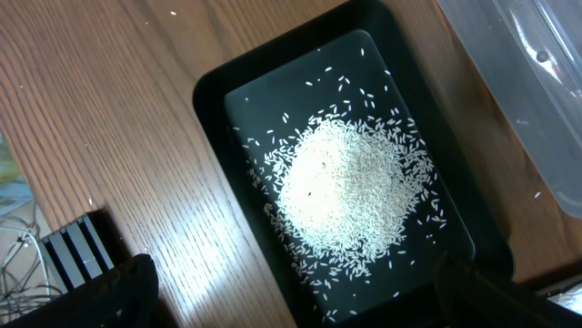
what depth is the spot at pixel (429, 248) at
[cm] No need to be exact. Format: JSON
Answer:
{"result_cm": 28}
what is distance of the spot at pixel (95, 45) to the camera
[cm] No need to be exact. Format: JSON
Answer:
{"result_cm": 30}
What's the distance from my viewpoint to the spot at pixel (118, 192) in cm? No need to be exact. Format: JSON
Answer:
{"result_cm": 30}
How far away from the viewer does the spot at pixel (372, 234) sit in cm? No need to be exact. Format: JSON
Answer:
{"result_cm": 28}
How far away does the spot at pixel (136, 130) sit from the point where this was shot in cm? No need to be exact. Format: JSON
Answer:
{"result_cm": 30}
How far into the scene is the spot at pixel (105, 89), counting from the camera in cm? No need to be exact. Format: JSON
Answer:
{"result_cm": 30}
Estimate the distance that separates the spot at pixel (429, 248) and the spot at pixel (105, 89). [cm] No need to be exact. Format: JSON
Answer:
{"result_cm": 36}
